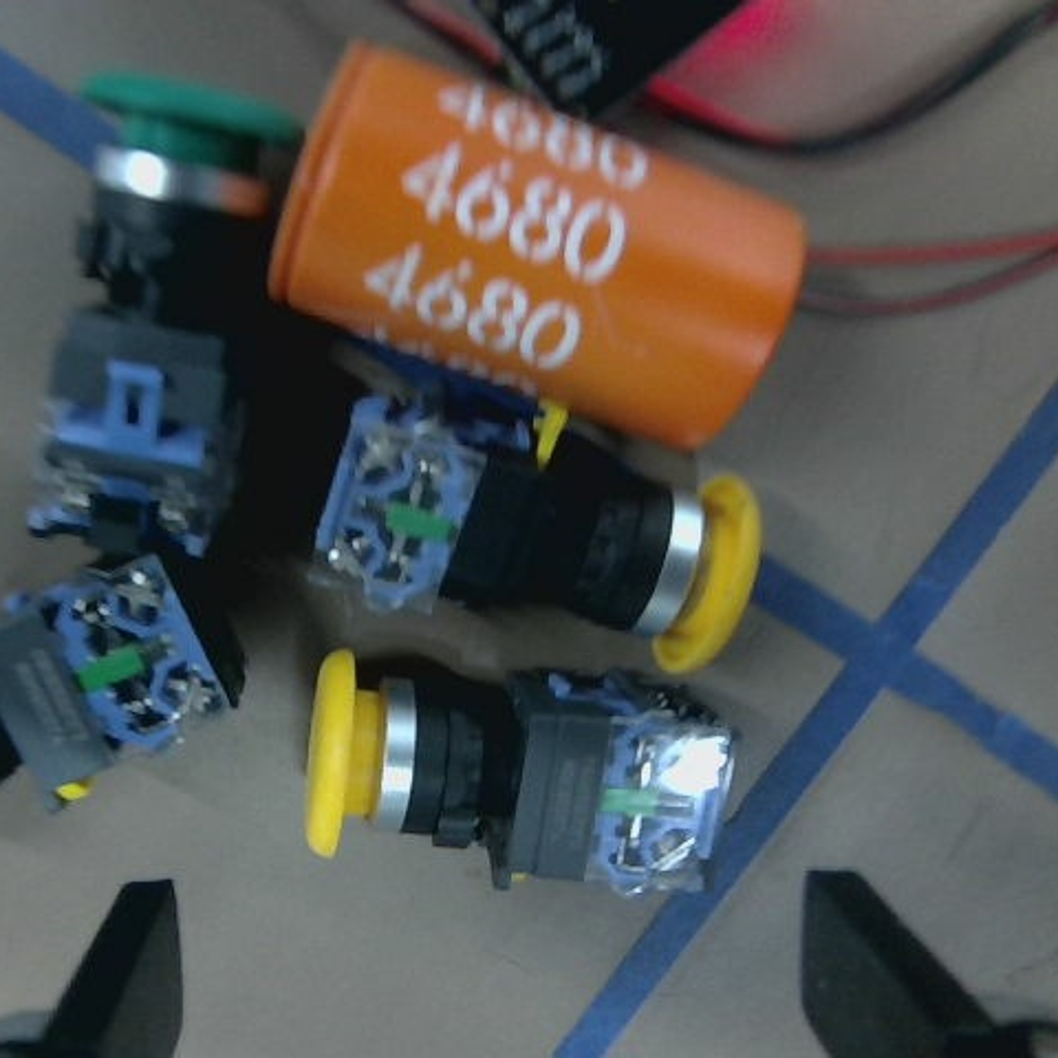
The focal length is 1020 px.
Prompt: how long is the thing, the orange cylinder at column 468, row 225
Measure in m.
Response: approximately 0.077m

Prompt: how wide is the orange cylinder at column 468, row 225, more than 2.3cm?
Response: yes

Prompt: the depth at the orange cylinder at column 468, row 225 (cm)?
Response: approximately 15.1cm

